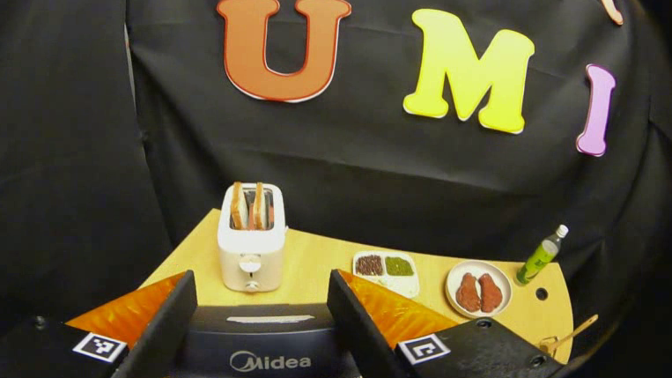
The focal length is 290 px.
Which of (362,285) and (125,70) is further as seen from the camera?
(125,70)

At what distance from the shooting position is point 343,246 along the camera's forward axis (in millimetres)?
681

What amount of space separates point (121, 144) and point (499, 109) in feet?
3.323

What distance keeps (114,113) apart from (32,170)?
0.953 ft

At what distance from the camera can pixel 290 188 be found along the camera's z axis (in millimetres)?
744

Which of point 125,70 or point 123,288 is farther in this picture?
point 123,288

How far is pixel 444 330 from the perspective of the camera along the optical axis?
8.7cm

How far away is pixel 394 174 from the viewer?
0.709 metres

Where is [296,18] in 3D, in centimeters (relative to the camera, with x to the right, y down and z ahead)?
(-6.8, -43.0, 51.7)

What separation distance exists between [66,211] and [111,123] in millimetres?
306

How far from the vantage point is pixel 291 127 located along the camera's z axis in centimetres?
66.0

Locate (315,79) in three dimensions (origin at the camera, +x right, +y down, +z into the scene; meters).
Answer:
(-0.038, -0.282, 0.600)

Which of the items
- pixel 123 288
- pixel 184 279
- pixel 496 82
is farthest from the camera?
pixel 123 288

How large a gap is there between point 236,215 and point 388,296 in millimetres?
397

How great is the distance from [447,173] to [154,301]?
2.371 feet

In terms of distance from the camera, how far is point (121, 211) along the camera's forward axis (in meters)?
0.664

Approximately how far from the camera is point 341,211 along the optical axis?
30.55 inches

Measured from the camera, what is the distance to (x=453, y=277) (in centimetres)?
61.1

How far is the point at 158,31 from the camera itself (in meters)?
0.500

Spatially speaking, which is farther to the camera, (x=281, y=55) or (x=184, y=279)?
(x=281, y=55)

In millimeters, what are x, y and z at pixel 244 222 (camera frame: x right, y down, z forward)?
(-161, 70, 481)

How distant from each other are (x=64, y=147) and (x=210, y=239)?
0.462m

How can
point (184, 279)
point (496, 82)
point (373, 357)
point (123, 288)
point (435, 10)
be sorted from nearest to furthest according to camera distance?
point (373, 357)
point (184, 279)
point (435, 10)
point (496, 82)
point (123, 288)
